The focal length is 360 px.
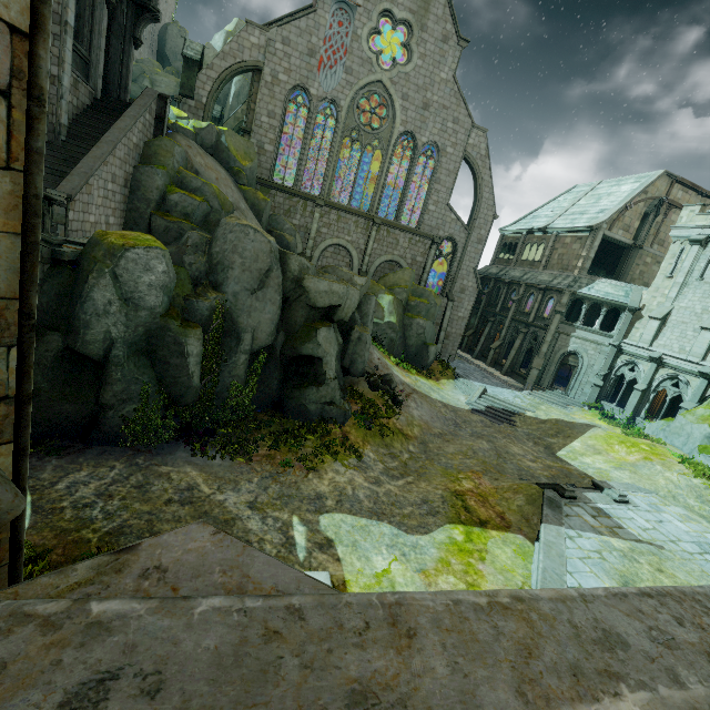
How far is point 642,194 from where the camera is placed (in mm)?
30047

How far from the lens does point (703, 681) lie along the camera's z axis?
1873 millimetres

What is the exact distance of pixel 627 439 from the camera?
71.1 feet

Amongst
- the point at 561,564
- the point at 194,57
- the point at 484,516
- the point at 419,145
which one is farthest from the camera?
the point at 419,145

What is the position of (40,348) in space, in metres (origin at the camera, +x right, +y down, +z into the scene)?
(-9.07, -0.18, 10.24)

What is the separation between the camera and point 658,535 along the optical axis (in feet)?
44.4

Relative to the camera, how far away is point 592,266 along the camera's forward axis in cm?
4619

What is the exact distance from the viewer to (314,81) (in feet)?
85.0

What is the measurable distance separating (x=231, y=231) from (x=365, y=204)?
4533cm

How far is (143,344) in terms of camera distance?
39.5 ft

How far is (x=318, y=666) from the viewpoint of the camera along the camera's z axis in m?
1.45

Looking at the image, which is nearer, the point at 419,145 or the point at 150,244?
the point at 150,244

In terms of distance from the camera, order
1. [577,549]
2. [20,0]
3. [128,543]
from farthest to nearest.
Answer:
[577,549]
[128,543]
[20,0]

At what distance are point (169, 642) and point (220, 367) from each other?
1408 centimetres

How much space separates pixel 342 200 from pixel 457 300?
143 feet

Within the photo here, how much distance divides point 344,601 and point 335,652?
246mm

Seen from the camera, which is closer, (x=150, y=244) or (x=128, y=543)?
(x=128, y=543)

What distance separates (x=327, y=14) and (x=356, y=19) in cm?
209

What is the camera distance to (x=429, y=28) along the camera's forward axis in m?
26.7

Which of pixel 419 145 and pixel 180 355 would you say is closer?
pixel 180 355

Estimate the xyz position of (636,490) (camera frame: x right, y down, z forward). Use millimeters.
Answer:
(13430, 6490, 16953)

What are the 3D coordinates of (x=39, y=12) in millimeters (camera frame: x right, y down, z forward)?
(-2138, -2318, 2404)

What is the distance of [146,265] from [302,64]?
2299 cm
